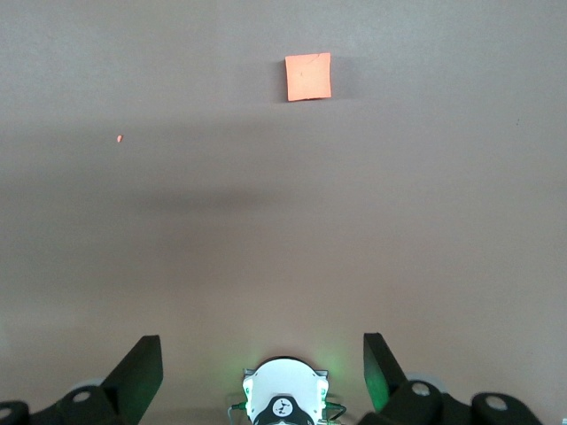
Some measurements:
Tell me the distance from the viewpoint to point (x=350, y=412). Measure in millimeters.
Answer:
approximately 813 millimeters
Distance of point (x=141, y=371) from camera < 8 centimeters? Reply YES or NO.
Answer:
NO
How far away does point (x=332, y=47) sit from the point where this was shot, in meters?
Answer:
approximately 0.511 meters
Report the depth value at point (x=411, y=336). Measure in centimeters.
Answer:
approximately 71.6 centimeters
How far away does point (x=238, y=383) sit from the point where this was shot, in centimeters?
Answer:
approximately 79.2 centimeters
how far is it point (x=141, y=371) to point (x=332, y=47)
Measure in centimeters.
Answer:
approximately 50.8 centimeters
